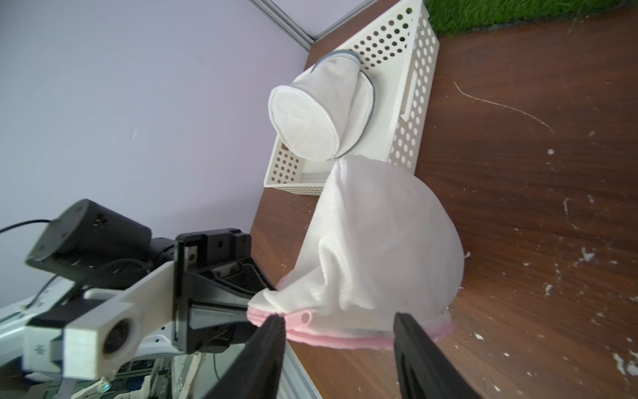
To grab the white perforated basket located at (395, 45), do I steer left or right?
right
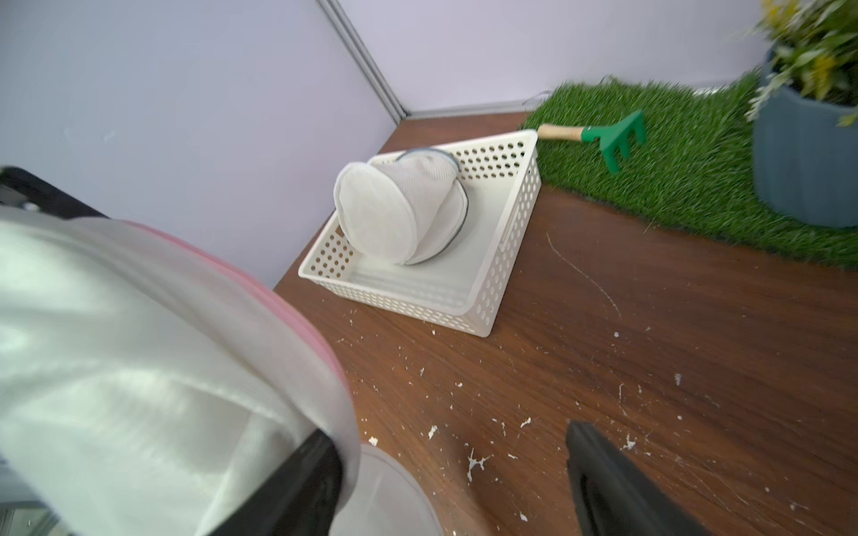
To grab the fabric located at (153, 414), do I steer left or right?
left
